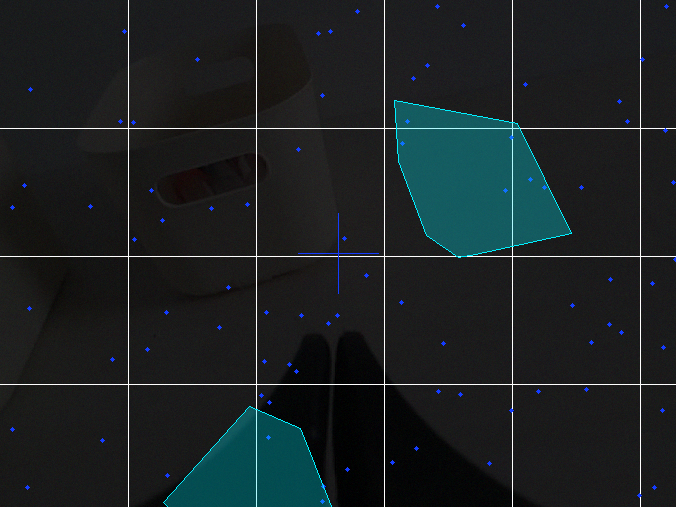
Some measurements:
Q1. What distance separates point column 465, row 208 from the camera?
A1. 0.448 m.

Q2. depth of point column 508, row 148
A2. 0.510 m.

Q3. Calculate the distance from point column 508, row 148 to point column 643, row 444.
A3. 0.315 m.

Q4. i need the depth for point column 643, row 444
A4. 0.258 m.

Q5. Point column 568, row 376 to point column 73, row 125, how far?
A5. 0.678 m.

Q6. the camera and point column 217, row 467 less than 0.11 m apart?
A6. Yes.

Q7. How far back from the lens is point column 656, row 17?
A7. 0.587 m.

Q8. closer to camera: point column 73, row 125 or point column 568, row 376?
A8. Point column 568, row 376.

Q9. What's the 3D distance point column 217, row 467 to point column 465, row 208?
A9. 0.405 m.

